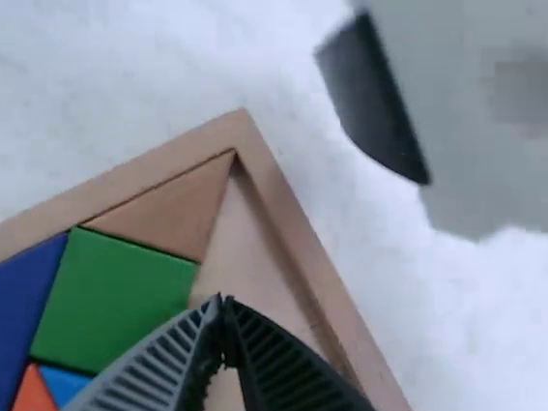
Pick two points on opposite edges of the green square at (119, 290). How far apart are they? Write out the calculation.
Real size ≈ 3.7 cm
Endpoints: (92, 374), (134, 244)
Apparent size = √((134 - 92)² + (374 - 244)²) = 137 px
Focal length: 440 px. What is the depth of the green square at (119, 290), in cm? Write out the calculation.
Distance = focal length × real size / apparent size = 440 × 3.7 / 137 = 11.9 cm
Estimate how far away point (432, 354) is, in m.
0.140
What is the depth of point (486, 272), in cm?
14.6
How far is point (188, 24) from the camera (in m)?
0.149
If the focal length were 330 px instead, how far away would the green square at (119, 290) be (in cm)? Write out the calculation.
Distance = focal length × real size / apparent size = 330 × 3.7 / 137 = 8.9 cm
